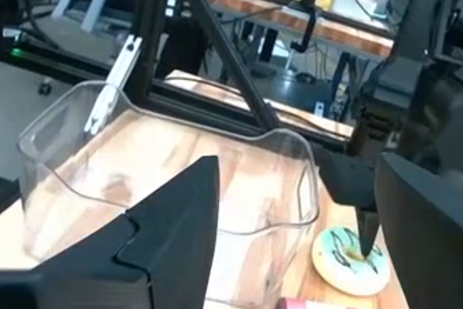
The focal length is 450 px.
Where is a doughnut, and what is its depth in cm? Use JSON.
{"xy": [350, 258], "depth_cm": 45.4}
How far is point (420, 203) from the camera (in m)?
0.08
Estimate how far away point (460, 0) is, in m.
0.38
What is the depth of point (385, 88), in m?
0.60
